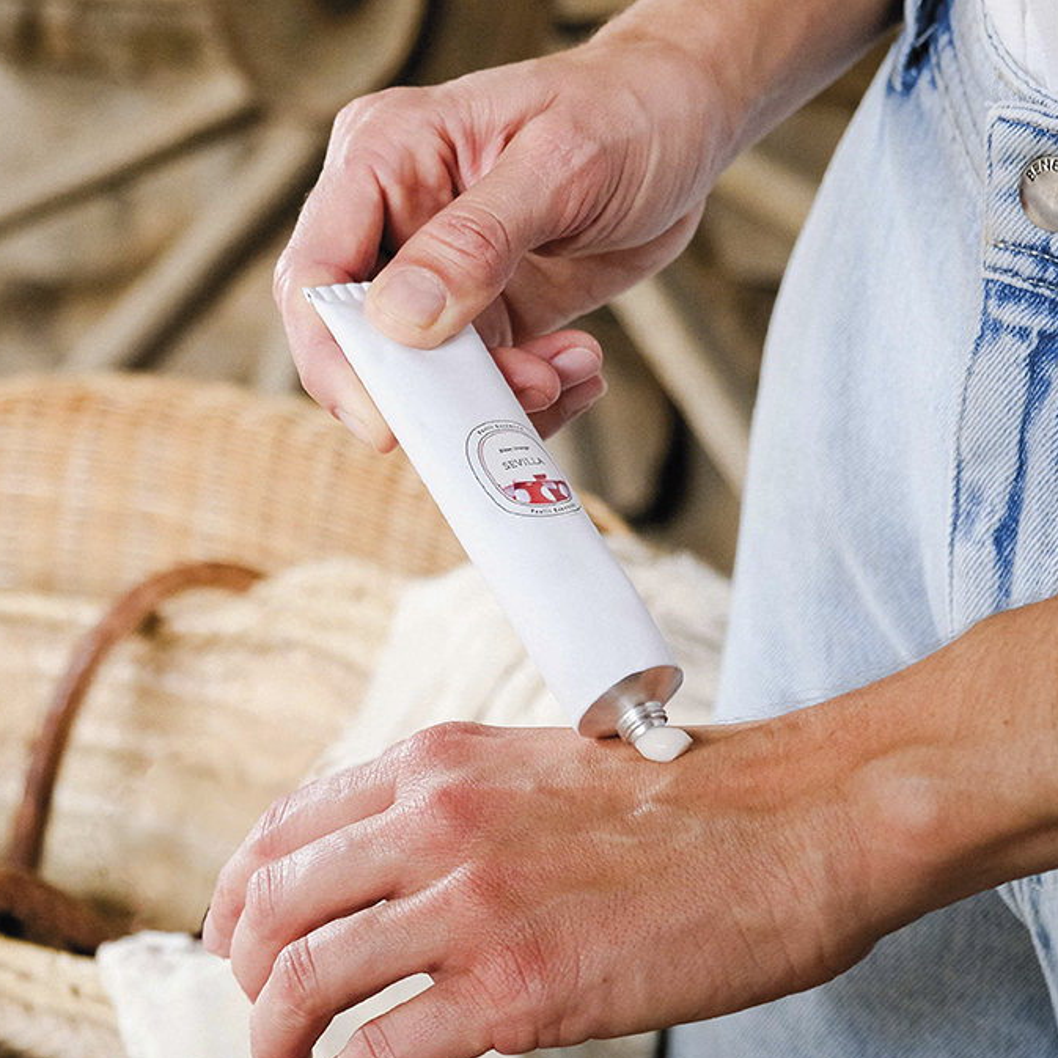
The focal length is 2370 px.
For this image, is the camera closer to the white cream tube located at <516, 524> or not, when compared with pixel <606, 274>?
yes

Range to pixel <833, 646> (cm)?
67 cm

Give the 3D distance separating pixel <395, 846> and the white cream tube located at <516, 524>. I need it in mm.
80 mm

